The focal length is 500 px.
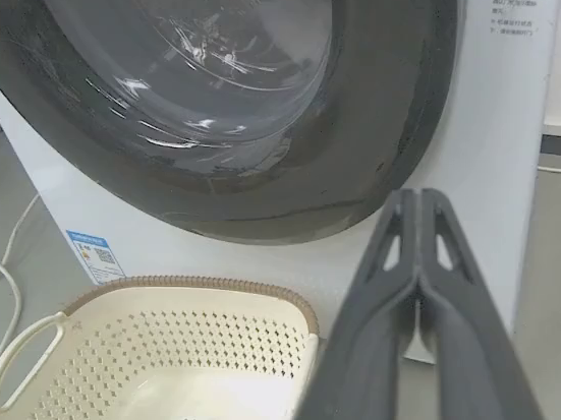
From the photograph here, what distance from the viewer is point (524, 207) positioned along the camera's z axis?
0.392 metres

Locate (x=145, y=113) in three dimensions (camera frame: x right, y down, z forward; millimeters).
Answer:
(-132, -97, 538)

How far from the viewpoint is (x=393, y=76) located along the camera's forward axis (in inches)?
12.76

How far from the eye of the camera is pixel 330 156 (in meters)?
0.401

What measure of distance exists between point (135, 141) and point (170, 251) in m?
0.192

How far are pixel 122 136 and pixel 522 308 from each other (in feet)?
1.792

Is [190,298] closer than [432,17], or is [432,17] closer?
[432,17]

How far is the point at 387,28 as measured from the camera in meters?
0.308

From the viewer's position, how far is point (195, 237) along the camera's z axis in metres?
0.638

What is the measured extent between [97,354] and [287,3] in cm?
46.9

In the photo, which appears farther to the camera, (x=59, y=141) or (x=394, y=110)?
(x=59, y=141)

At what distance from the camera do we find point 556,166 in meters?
0.863

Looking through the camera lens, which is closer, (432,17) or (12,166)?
(432,17)

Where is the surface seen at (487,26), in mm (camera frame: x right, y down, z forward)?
(139, -126, 316)

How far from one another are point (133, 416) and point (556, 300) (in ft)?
1.874

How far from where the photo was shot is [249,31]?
463 mm

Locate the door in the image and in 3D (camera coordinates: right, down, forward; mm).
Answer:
(163, 18), at (-111, -184, 506)

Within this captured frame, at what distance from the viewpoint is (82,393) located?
64.6 cm
